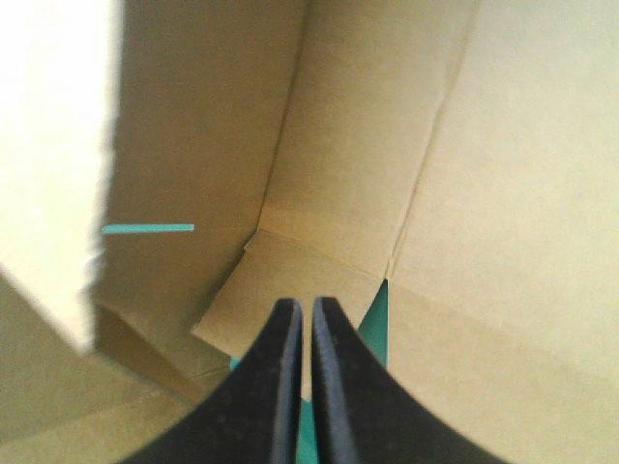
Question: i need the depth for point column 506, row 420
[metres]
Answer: approximately 0.266 metres

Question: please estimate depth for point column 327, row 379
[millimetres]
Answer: approximately 82 millimetres

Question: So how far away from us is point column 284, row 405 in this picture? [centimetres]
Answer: approximately 7.3 centimetres

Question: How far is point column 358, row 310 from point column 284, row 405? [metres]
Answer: approximately 0.234 metres

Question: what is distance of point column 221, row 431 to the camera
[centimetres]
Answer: approximately 6.5 centimetres

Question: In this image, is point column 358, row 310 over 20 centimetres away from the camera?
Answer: yes

